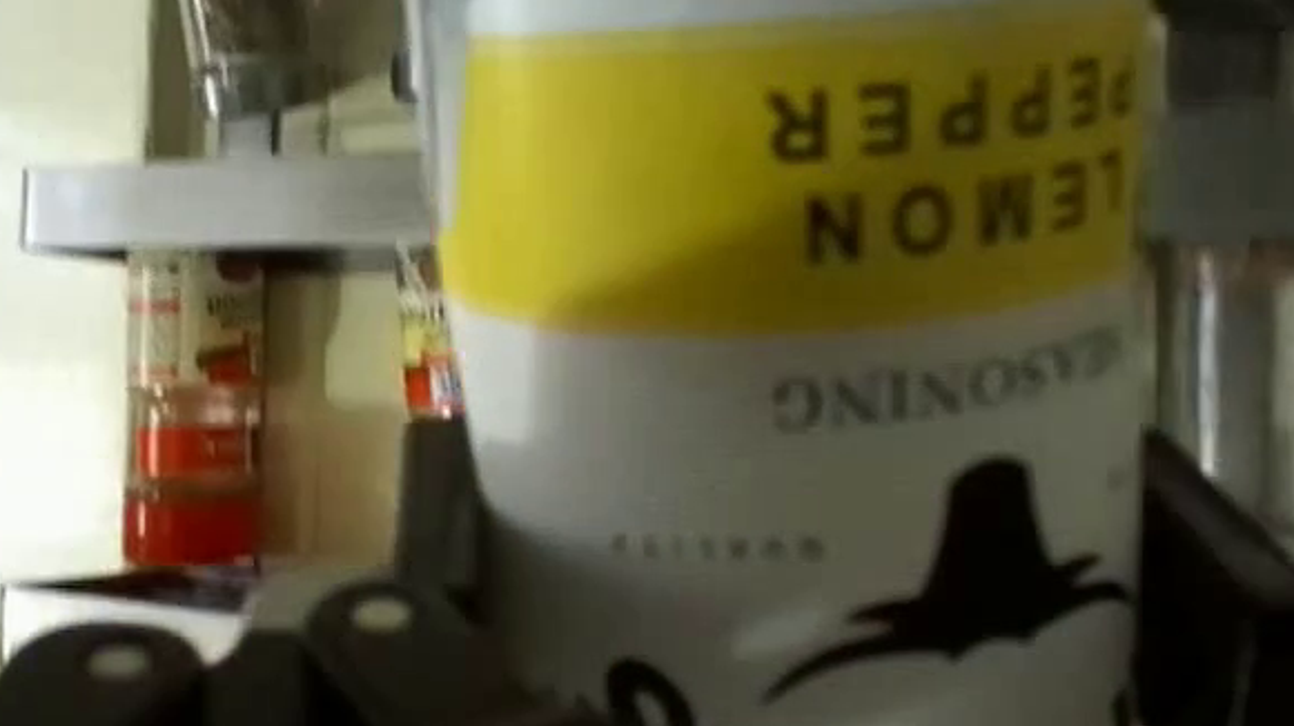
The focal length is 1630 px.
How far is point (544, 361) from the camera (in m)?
0.13
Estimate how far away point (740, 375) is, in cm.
12.5
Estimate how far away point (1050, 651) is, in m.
0.13
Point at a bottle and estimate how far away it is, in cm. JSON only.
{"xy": [800, 179], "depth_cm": 12.1}
